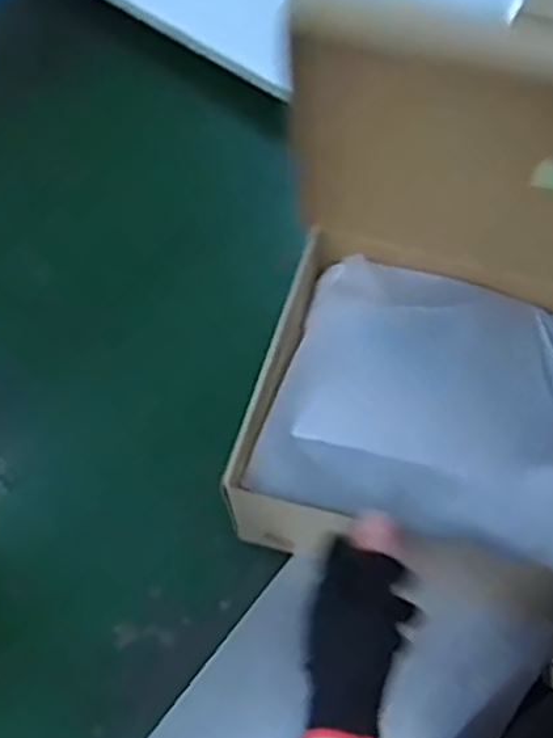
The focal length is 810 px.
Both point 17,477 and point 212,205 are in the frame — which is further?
point 212,205

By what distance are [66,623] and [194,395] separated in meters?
0.357

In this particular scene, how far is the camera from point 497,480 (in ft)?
2.009

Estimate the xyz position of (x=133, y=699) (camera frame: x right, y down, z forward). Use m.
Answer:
(-0.114, 0.266, 0.657)

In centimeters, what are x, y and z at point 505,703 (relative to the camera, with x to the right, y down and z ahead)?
(18.4, 27.0, 62.3)

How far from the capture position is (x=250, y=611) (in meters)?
0.690

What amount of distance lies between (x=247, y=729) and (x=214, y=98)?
70.4 centimetres

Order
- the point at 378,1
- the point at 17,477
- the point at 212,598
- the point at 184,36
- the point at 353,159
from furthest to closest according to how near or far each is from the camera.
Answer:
the point at 184,36
the point at 17,477
the point at 212,598
the point at 353,159
the point at 378,1

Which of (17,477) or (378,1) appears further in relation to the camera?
(17,477)

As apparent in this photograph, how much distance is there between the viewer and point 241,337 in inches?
39.79

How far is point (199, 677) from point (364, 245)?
1.262ft

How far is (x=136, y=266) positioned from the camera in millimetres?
1012

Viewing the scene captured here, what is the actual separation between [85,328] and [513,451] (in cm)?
56.4

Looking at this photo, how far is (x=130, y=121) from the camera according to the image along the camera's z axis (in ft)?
3.281

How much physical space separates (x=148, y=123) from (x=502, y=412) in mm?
582

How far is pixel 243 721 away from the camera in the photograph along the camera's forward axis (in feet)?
2.123

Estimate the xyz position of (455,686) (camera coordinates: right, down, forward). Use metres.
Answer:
(0.147, 0.263, 0.644)

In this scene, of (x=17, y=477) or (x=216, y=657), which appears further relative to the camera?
(x=17, y=477)

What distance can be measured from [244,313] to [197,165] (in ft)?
0.597

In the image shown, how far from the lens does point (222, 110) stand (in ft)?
3.271

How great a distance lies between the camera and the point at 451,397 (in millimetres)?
646

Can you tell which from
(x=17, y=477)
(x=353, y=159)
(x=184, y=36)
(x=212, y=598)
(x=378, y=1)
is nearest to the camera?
(x=378, y=1)

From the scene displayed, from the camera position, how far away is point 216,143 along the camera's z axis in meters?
1.000
